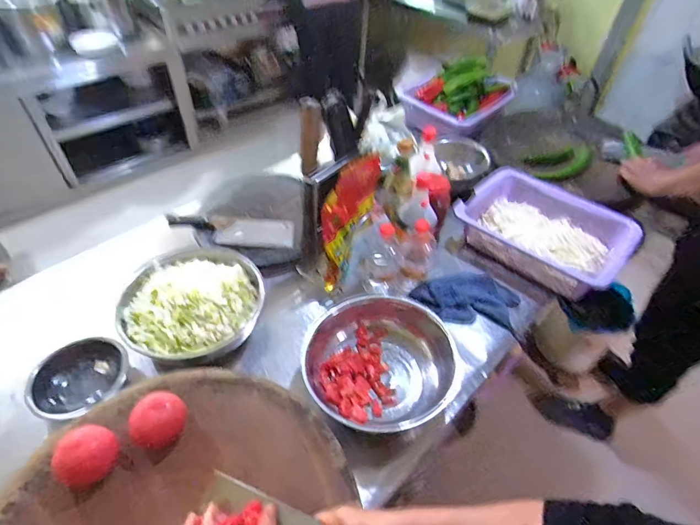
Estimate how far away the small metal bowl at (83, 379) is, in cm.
68.6
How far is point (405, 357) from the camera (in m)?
0.684
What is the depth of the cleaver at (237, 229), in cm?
92.1
